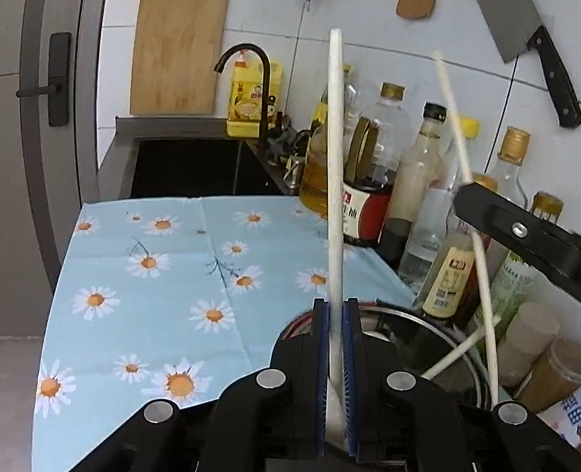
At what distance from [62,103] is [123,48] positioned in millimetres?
243

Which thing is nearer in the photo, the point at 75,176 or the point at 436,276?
the point at 436,276

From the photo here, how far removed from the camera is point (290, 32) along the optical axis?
0.959 m

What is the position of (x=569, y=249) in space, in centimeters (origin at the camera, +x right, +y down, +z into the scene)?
(8.6, 0.5, 8.8)

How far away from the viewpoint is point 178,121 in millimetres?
974

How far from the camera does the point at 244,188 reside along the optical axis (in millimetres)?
1008

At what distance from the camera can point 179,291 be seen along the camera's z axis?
0.418 metres

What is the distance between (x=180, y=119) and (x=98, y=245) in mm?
620

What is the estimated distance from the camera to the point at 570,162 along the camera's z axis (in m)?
0.294

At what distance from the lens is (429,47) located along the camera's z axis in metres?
0.481

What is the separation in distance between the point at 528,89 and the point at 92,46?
103.9 centimetres

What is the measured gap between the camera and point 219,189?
1.052 metres

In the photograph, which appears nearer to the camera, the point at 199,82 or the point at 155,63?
the point at 155,63

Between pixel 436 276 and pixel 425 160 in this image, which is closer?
pixel 436 276

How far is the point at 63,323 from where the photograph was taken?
1.101 ft

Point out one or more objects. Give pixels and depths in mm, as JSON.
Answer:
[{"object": "cleaver", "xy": [510, 7], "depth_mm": 314}, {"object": "dark round utensil holder", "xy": [429, 356], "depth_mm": 192}, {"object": "white spoon", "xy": [336, 158], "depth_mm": 138}, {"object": "daisy-print cloth", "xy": [161, 274], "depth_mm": 441}, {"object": "sink", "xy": [196, 170], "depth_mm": 998}]

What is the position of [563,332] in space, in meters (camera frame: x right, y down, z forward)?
(0.300, 0.113, 0.307)

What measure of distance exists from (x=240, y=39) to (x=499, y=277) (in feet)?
3.057
